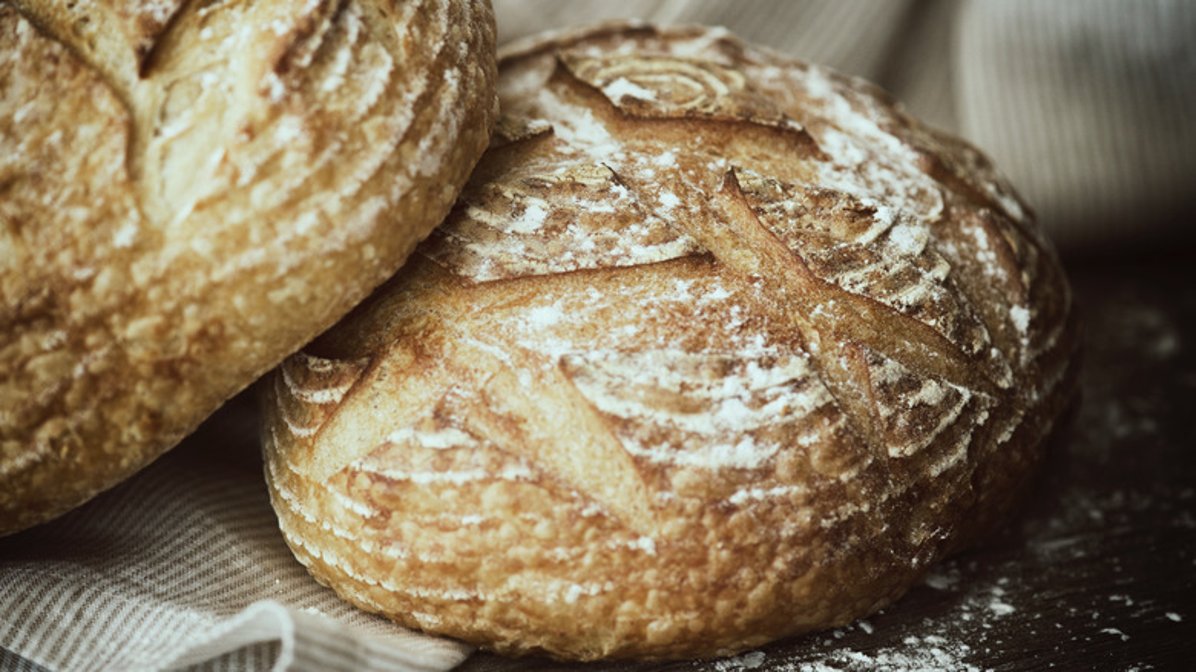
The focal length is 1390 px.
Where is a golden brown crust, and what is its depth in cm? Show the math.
Pixel: (681, 364)
Edges: (276, 499), (1043, 241)
Size in pixels = sqrt((1043 - 276)^2 + (499 - 241)^2) = 809 px
Physical size: about 21.5 cm
Depth = focal length * physical size / size in pixels = 1390 * 21.5 / 809 = 36.9 cm
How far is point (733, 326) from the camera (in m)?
0.365
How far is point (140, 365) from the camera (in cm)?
34.5
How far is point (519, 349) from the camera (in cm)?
36.1
